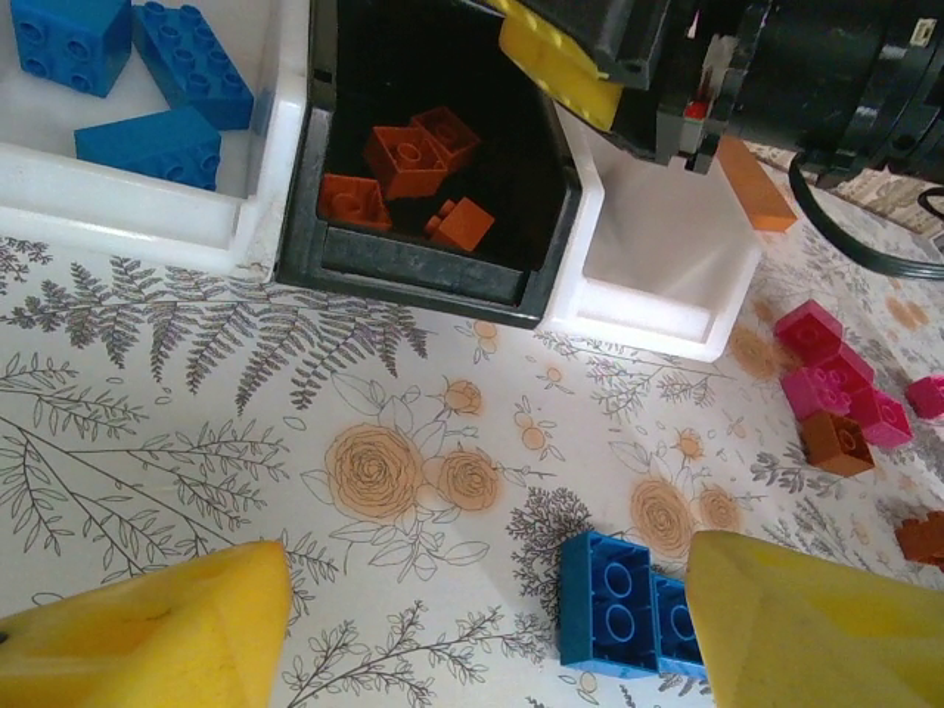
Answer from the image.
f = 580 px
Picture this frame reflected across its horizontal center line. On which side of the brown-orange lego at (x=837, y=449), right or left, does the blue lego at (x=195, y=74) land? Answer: left
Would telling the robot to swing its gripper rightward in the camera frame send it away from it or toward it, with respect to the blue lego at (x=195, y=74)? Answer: away from it
